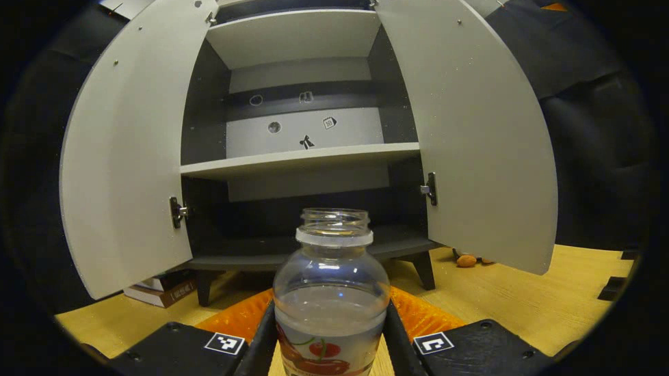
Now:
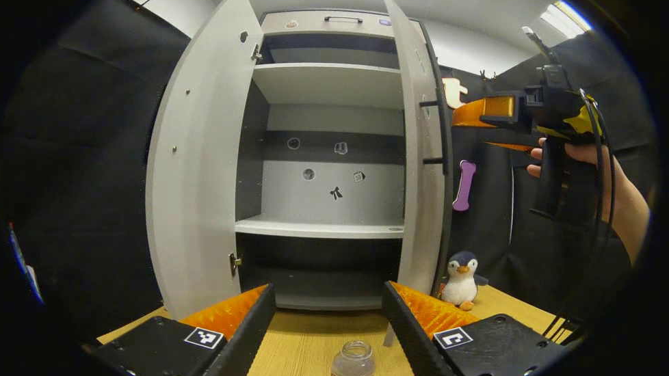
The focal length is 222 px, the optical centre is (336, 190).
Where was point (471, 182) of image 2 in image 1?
hidden
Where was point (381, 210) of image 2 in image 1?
hidden
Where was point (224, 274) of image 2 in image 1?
[164, 226]
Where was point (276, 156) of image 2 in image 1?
[239, 116]
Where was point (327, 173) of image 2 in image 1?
[294, 124]
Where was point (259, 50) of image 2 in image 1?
[214, 16]
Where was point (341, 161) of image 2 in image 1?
[308, 110]
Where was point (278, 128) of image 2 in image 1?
[239, 90]
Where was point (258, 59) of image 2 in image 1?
[212, 23]
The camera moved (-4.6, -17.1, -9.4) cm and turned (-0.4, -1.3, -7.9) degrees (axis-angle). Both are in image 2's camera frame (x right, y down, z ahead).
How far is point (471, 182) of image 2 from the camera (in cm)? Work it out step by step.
Match in image 1: hidden, so can't triangulate
Depth by eye ≈ 95.3 cm
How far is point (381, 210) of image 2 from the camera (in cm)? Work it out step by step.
Match in image 1: hidden, so can't triangulate
Depth by eye ≈ 71.0 cm
